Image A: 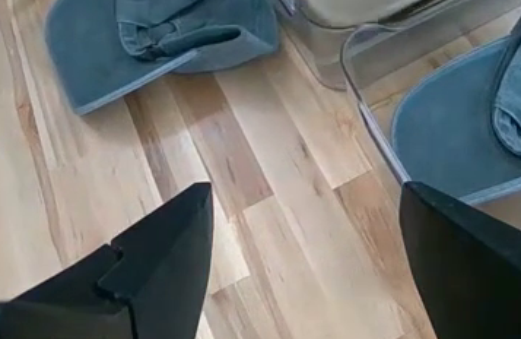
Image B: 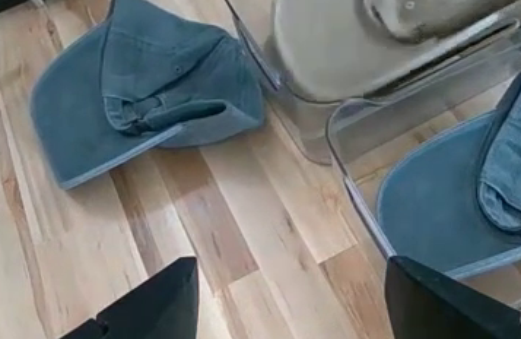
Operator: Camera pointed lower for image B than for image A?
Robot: no
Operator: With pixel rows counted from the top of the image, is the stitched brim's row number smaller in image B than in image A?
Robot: no
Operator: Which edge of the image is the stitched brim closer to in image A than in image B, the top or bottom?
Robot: top
